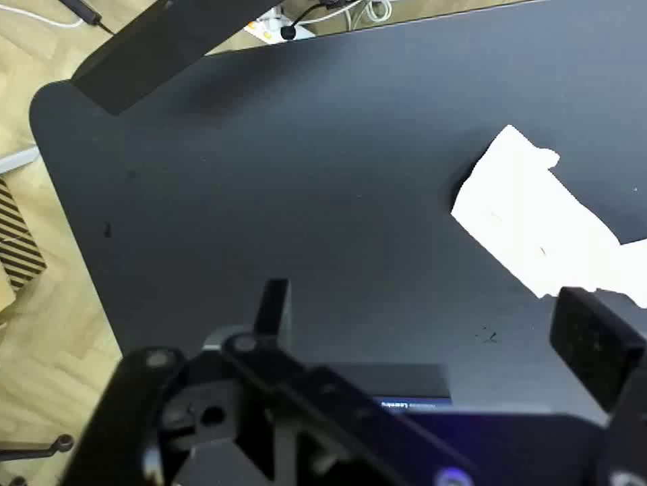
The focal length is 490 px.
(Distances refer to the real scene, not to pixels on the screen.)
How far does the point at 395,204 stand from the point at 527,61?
0.678 feet

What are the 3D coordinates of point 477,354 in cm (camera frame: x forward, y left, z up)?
(67.2, -21.1, -15.3)

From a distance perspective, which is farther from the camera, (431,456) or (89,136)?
(89,136)

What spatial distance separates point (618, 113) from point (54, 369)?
2040mm

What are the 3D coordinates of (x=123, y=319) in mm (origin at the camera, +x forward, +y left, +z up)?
(733, 294, -113)

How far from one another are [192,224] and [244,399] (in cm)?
56.3

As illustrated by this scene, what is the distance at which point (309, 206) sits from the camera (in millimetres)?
614

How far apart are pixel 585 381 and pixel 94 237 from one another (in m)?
0.67

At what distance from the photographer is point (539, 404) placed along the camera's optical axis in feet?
2.27

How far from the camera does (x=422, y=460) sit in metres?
0.07

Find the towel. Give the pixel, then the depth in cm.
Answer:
(538, 225), 57.6 cm

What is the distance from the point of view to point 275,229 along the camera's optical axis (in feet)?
2.08

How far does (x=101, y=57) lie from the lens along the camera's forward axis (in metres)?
0.43

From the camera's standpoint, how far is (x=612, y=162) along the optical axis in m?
0.54

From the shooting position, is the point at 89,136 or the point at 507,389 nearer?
the point at 89,136

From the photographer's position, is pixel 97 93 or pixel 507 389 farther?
pixel 507 389

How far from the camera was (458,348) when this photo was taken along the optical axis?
672 millimetres

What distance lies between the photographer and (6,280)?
4.765 ft
